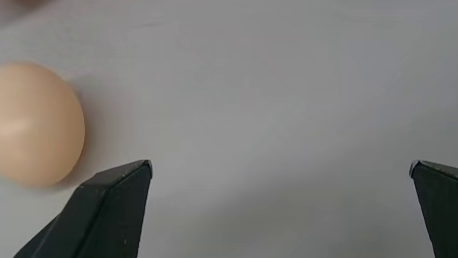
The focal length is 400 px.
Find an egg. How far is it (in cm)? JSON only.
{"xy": [25, 119], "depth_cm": 13.7}
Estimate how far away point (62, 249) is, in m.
0.062
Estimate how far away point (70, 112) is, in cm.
14.7
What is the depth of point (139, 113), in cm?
16.6
